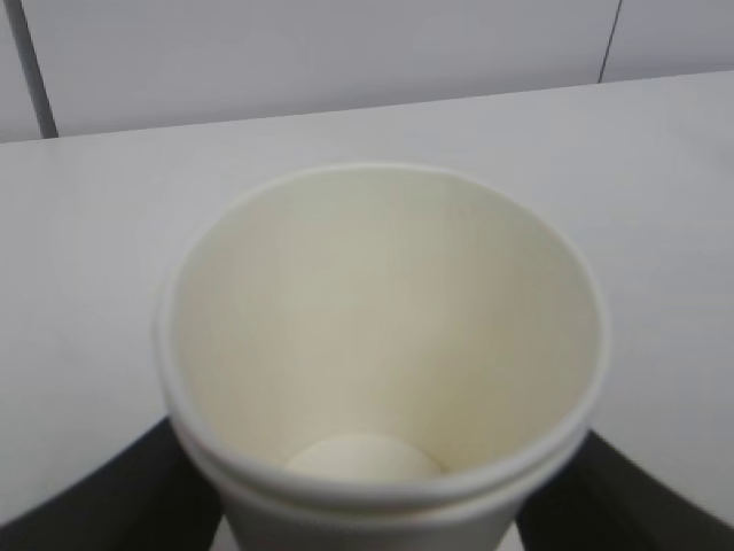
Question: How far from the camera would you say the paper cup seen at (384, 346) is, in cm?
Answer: Approx. 13.8 centimeters

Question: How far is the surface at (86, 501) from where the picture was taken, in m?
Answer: Approx. 0.074 meters

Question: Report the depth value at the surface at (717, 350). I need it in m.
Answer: Approx. 0.198 meters

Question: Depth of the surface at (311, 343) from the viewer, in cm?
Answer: Approx. 13.3 centimeters

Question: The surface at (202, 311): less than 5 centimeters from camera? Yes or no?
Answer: No

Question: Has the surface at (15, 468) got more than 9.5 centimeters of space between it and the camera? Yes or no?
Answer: Yes

